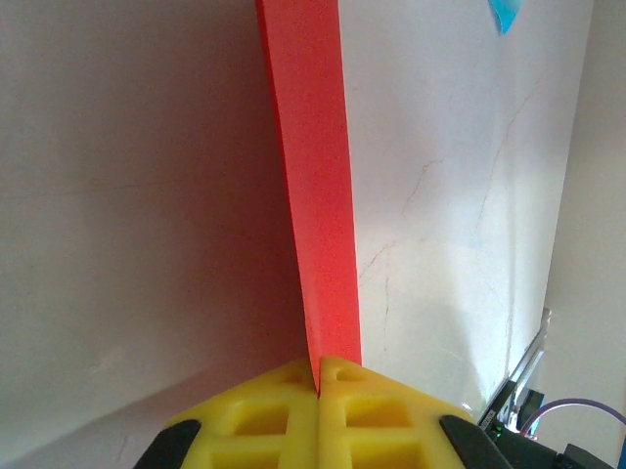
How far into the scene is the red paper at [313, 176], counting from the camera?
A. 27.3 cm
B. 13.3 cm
B
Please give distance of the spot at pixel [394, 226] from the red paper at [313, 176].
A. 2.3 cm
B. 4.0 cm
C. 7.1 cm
C
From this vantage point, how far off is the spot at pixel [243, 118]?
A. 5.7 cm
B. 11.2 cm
B
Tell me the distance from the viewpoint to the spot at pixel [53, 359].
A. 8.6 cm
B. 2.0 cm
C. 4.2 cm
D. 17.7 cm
A
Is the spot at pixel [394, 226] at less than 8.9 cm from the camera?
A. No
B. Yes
A
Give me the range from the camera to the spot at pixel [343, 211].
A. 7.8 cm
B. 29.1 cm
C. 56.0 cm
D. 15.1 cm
D
